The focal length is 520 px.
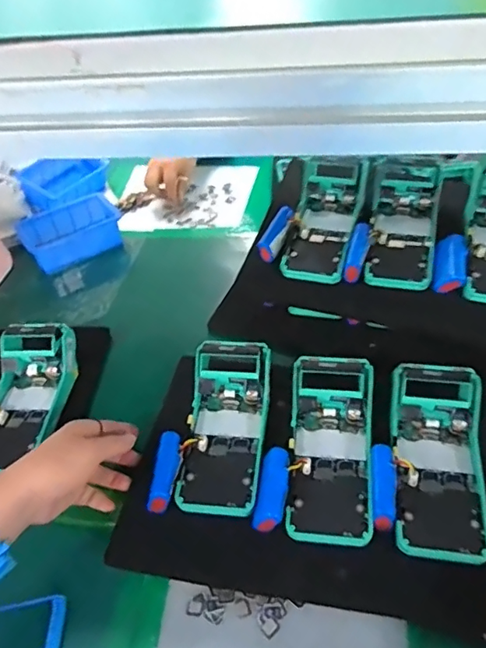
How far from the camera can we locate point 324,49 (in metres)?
0.230

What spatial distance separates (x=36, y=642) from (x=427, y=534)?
0.331 m

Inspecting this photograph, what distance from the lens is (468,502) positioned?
448 millimetres

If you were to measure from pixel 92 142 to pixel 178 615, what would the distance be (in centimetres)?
37.2

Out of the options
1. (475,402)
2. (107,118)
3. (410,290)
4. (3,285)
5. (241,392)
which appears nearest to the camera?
(107,118)

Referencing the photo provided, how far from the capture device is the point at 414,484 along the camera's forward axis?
0.460 meters

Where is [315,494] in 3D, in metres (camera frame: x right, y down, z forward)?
(0.065, 0.153, 0.464)

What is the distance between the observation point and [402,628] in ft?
1.360

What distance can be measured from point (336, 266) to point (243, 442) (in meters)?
0.240

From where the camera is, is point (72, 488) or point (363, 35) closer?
point (363, 35)

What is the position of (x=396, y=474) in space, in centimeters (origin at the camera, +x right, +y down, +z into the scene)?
(13.6, 13.4, 46.2)

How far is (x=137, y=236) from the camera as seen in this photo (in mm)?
837

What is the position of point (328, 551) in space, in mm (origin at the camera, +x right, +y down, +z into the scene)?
(73, 194, 441)

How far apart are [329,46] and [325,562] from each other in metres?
0.388

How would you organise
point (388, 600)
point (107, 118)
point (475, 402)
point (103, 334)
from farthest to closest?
point (103, 334)
point (475, 402)
point (388, 600)
point (107, 118)

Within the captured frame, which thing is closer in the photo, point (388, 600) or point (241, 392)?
point (388, 600)

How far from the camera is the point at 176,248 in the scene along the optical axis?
0.813 meters

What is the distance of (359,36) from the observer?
22.6 centimetres

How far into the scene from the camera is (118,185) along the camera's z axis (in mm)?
1021

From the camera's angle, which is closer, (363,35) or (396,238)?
(363,35)

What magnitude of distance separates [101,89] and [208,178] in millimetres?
741

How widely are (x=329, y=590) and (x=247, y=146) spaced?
360mm

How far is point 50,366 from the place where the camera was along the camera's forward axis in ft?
1.915
